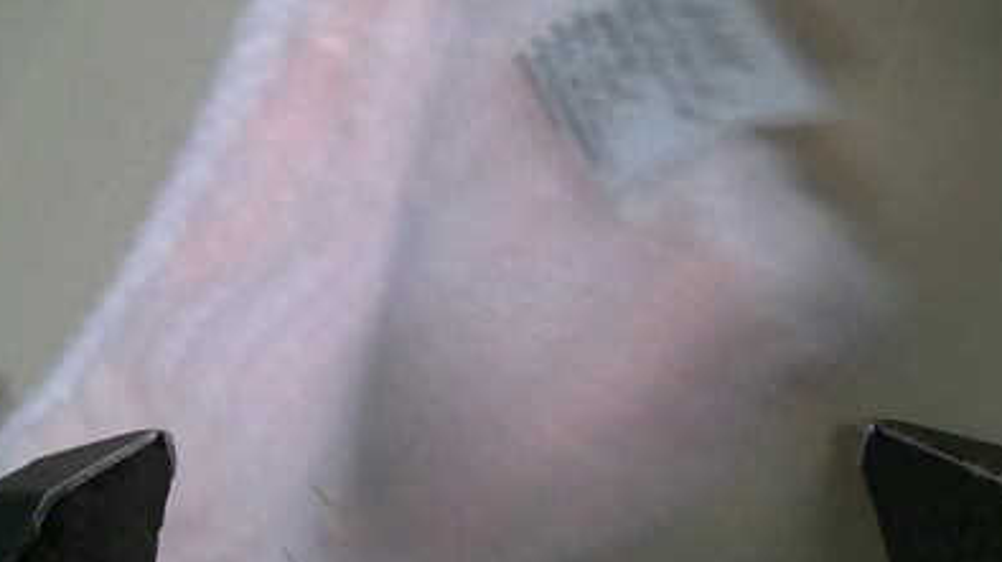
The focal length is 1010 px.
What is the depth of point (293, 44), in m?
0.163
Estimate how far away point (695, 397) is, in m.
0.100
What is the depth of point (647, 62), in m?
0.102
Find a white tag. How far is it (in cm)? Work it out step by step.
Pixel: (665, 59)
Edges: (546, 103), (776, 31)
Size in the image = sqrt((776 - 546)^2 + (103 - 31)^2) = 241 px
Actual size: about 2.4 cm
Depth = focal length * actual size / size in the image = 1010 * 2.4 / 241 = 10.1 cm
